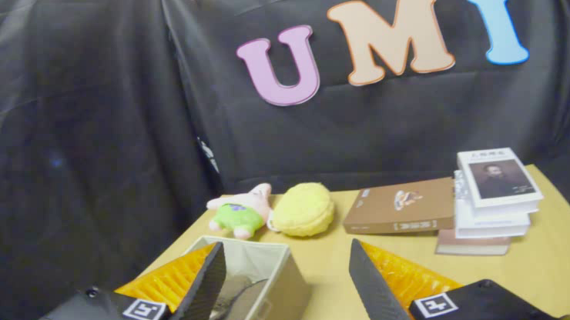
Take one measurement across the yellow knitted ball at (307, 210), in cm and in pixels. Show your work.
Actual size ≈ 15.3 cm
Edge pixels: (273, 210), (333, 210)
Apparent size = 333 - 273 = 60 px
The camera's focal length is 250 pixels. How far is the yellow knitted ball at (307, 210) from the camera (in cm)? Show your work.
Depth = focal length · actual size / apparent size = 250 · 15.3 / 60 = 63.8 cm
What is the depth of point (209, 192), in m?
1.067
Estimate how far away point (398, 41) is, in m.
0.681
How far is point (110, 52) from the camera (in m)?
0.685
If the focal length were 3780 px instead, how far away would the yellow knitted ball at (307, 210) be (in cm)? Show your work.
Depth = focal length · actual size / apparent size = 3780 · 15.3 / 60 = 963.9 cm
